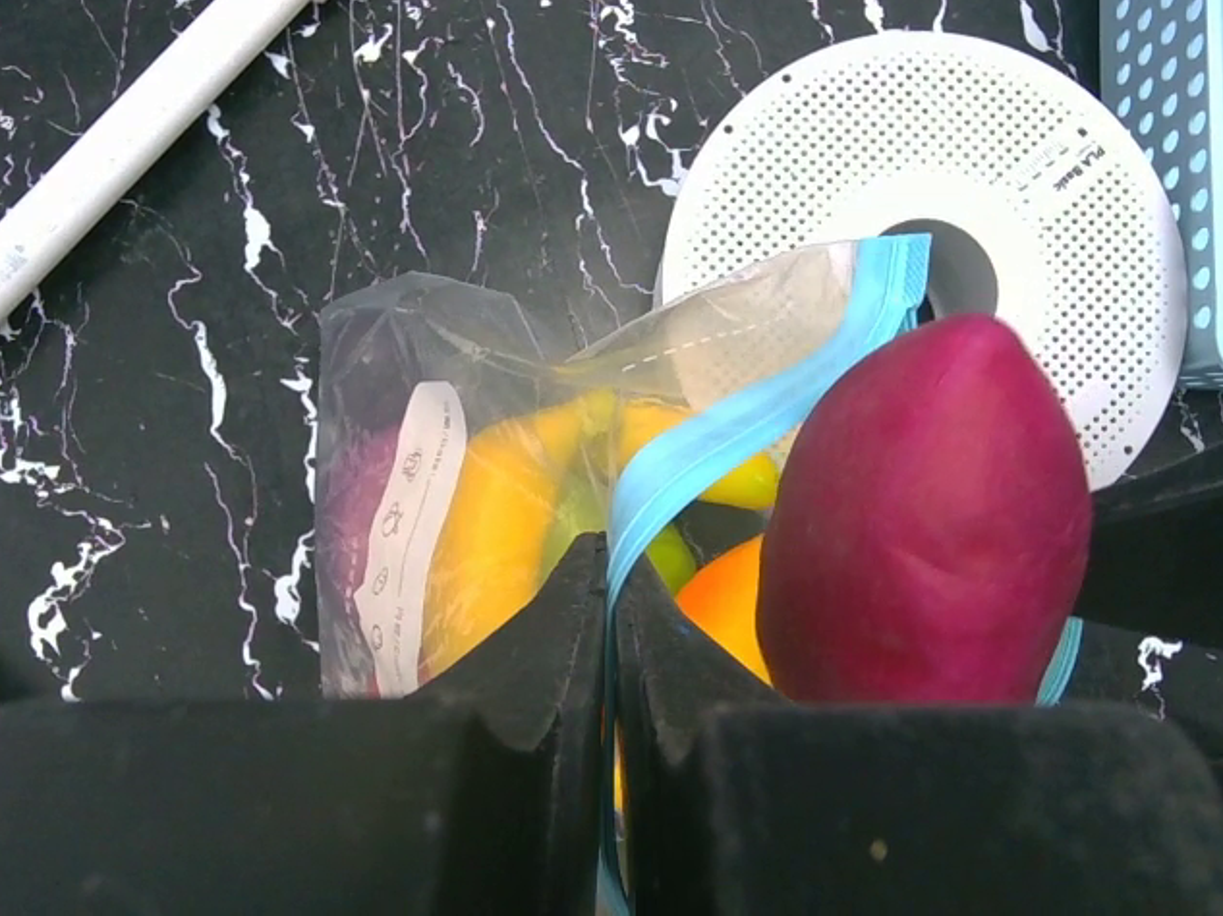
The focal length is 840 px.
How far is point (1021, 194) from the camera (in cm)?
31.2
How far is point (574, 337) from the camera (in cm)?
37.2
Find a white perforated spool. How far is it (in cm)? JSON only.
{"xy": [916, 124], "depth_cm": 31.2}
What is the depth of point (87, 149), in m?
0.344
